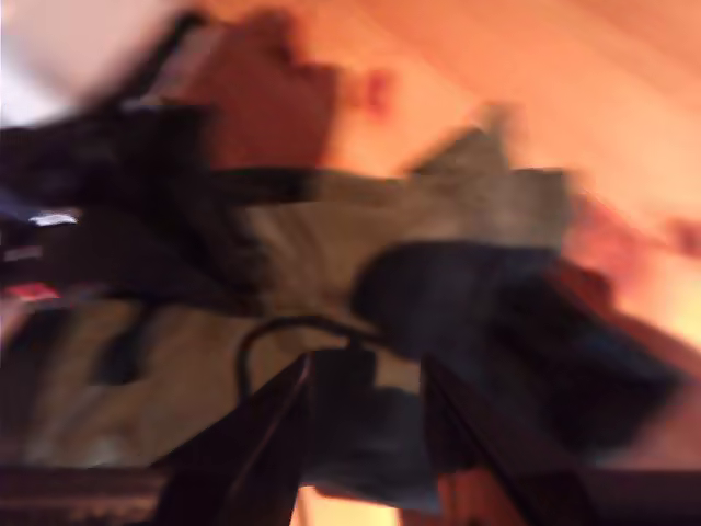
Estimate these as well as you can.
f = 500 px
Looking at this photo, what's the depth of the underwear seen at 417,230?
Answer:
Approximately 21.4 centimetres.
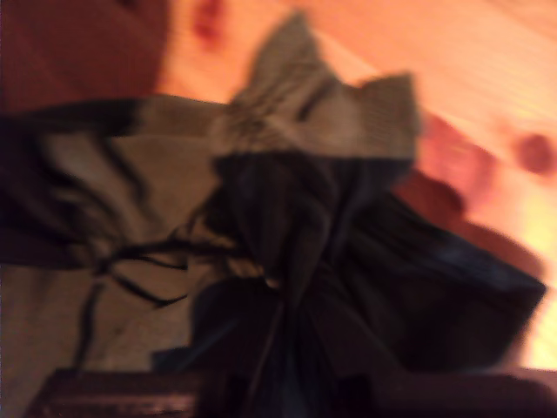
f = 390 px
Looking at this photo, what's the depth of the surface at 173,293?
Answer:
Approximately 15.2 centimetres.
